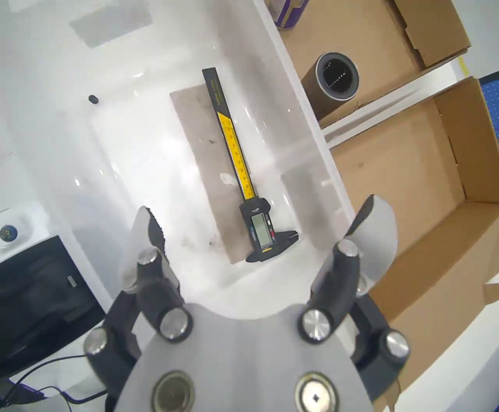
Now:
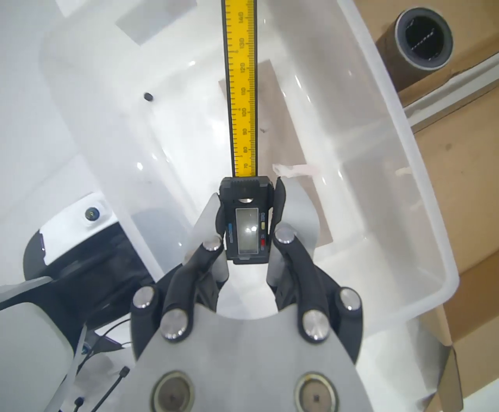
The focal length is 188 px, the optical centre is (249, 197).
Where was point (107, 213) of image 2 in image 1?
[26, 232]
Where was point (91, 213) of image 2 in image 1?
[7, 233]
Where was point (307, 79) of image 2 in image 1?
[250, 101]
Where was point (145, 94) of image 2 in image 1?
[91, 96]
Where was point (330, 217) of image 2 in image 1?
[272, 222]
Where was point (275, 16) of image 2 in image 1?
[224, 45]
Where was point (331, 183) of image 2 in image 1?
[273, 191]
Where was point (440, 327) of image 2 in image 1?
hidden
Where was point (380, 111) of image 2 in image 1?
[304, 128]
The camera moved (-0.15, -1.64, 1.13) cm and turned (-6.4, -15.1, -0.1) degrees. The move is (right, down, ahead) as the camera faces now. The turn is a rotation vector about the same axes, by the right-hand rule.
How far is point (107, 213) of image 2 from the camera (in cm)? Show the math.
Match in image 1: (26, 232)
Lens distortion: too large to triangulate
Depth ≈ 60.4 cm
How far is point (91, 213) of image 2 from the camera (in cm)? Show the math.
Match in image 1: (7, 233)
Lens distortion: too large to triangulate
Depth ≈ 59.2 cm
